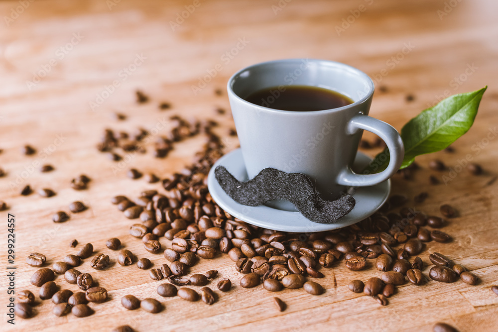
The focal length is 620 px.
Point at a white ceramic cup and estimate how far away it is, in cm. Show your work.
Location: (310, 129)
Edge pixels: (227, 90), (401, 163)
Apparent span = sqrt((401 - 227)^2 + (163 - 90)^2) = 189 px
Actual span ≈ 9.4 cm
Distance = focal length * actual span / apparent span = 620 * 9.4 / 189 = 30.8 cm
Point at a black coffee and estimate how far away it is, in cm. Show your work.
Location: (299, 98)
Edge pixels: (247, 97), (352, 101)
Apparent span = sqrt((352 - 247)^2 + (101 - 97)^2) = 105 px
Actual span ≈ 5.7 cm
Distance = focal length * actual span / apparent span = 620 * 5.7 / 105 = 33.7 cm
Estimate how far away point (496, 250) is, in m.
0.313
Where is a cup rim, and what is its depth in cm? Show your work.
Location: (300, 60)
Edge pixels: (226, 84), (374, 84)
Apparent span = 374 - 226 = 148 px
Actual span ≈ 7.6 cm
Distance = focal length * actual span / apparent span = 620 * 7.6 / 148 = 31.8 cm
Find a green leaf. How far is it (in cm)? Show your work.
Location: (435, 128)
Edge pixels: (370, 172), (486, 87)
Apparent span = sqrt((486 - 370)^2 + (172 - 87)^2) = 144 px
Actual span ≈ 7.6 cm
Distance = focal length * actual span / apparent span = 620 * 7.6 / 144 = 32.7 cm
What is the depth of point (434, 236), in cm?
32.1
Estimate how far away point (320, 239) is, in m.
0.322
